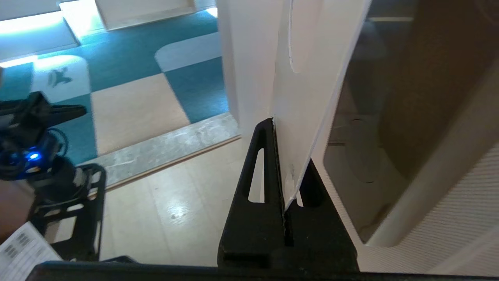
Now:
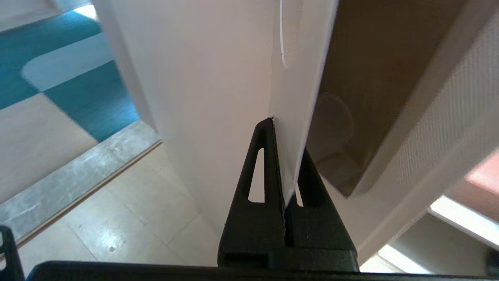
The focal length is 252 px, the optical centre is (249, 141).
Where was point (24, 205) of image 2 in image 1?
[126, 158]
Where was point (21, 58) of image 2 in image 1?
[158, 43]
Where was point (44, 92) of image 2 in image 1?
[165, 73]
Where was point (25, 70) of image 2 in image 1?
[158, 53]
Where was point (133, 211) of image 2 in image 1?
[199, 191]
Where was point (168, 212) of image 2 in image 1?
[227, 203]
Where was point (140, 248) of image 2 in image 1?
[195, 224]
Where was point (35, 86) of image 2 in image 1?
[160, 67]
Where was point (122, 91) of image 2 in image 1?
[222, 84]
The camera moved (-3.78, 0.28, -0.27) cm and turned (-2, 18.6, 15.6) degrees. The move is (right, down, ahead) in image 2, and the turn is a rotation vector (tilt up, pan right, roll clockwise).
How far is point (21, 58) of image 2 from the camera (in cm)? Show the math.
Match in image 1: (158, 43)
Lens distortion: small
With the camera's turn undone = (158, 43) rotated by (2, -18.6, -15.6) degrees = (15, 57)
Disparity in x = 15 - 21 = -6 px, too small to triangulate
Estimated depth ≈ 190.5 cm
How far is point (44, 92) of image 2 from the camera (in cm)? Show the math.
Match in image 1: (165, 73)
Lens distortion: small
With the camera's turn undone = (165, 73) rotated by (2, -18.6, -15.6) degrees = (37, 92)
Disparity in x = 37 - 44 = -7 px, too small to triangulate
Estimated depth ≈ 163.6 cm
